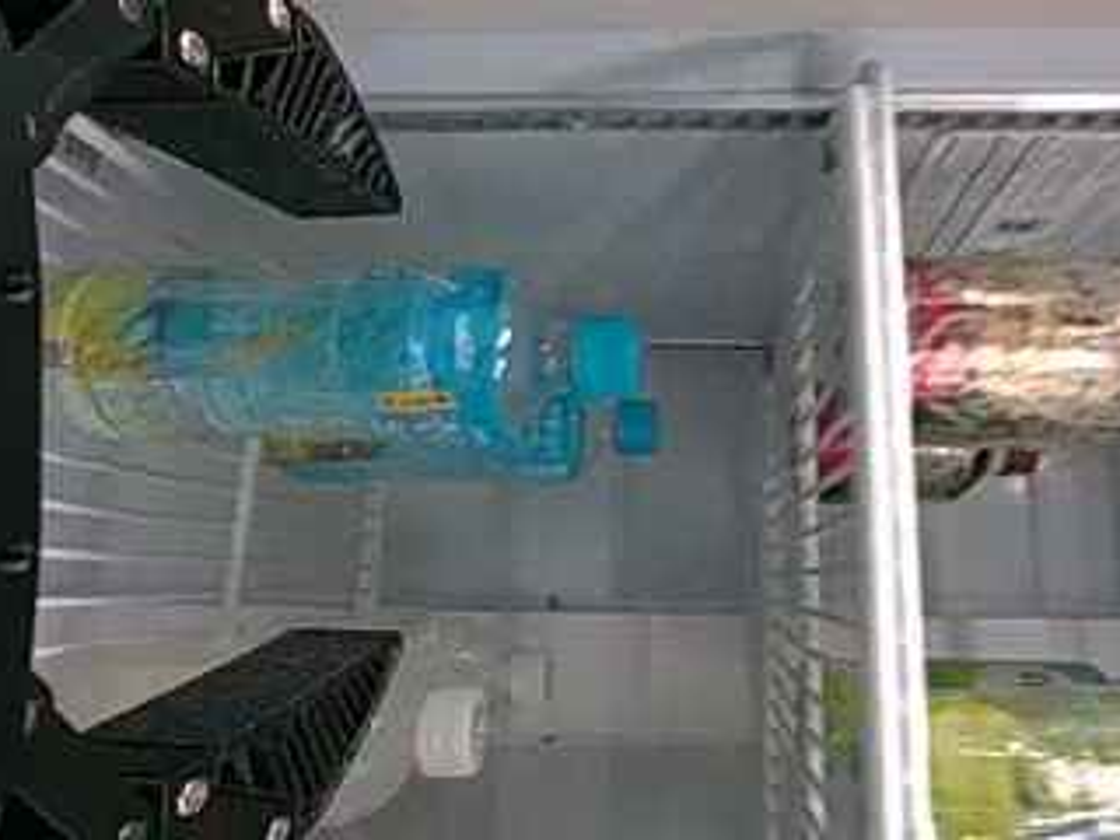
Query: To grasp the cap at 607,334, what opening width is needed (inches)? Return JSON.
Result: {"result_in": 1.0}
